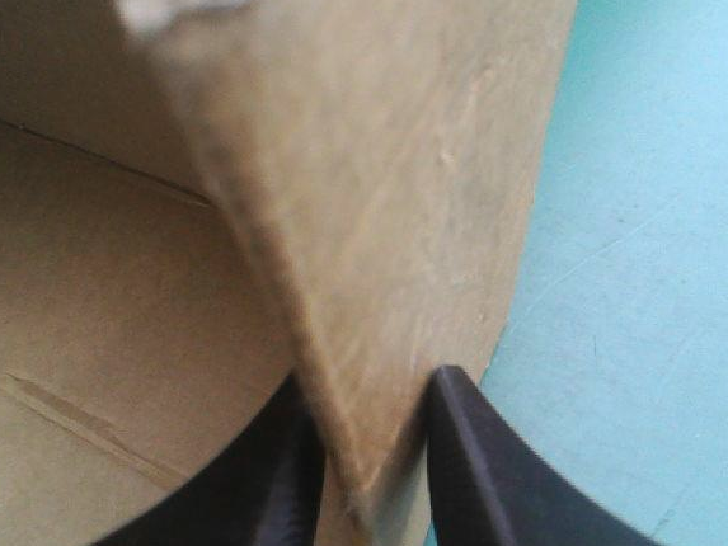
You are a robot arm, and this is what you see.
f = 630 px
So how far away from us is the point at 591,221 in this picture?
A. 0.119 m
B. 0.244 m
B
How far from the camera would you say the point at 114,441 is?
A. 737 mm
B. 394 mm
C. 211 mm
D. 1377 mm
C
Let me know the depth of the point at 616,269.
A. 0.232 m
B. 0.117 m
A
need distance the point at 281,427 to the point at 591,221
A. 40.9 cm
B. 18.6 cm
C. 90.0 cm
B
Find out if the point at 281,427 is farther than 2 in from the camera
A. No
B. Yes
B
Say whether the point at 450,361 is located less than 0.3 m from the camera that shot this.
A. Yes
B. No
A
